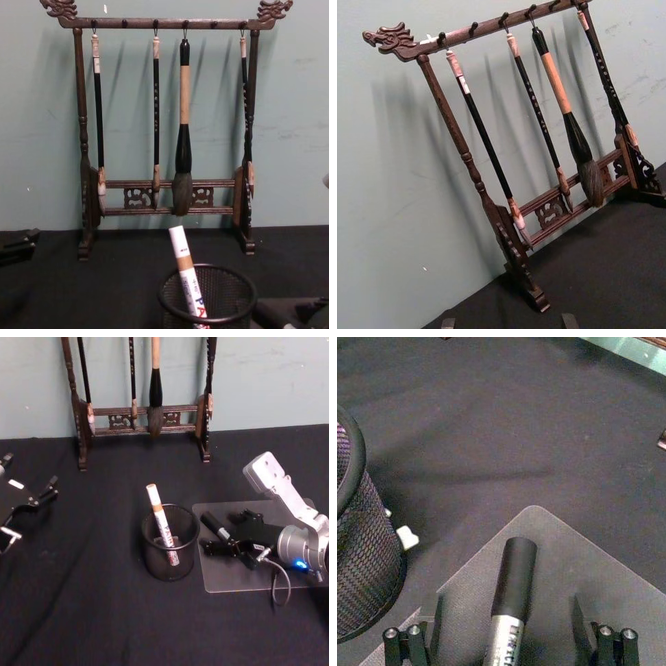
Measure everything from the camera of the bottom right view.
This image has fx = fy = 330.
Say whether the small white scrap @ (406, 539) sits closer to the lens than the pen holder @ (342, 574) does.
no
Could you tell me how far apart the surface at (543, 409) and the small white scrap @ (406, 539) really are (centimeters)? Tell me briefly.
As the crow flies, the surface at (543, 409) to the small white scrap @ (406, 539) is 16.5 centimeters.
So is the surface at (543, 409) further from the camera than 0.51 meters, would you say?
no
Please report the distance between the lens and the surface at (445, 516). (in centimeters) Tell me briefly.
In this image, the depth of the surface at (445, 516) is roughly 22.2 centimeters.
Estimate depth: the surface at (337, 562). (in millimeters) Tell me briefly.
Along the camera's viewing axis, the surface at (337, 562) is 128 millimeters out.
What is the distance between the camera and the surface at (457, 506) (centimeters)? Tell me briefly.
In camera coordinates, the surface at (457, 506) has a depth of 22.7 centimeters.
